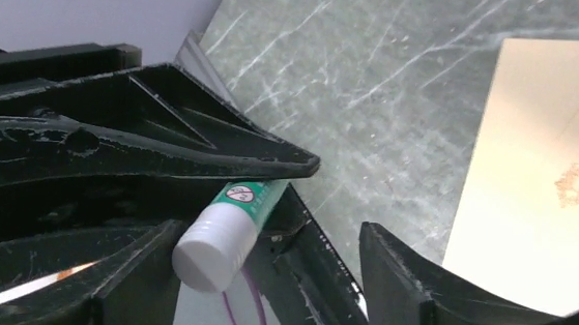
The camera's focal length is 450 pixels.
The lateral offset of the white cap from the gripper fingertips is 18 millimeters left.
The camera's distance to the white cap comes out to 131 millimeters.
